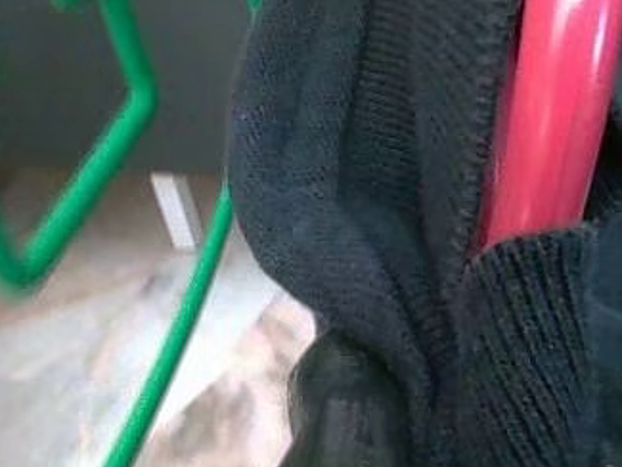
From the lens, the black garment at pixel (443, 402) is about 2.7in away.
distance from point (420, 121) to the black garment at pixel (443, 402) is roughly 1.4in
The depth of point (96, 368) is 44.6in.
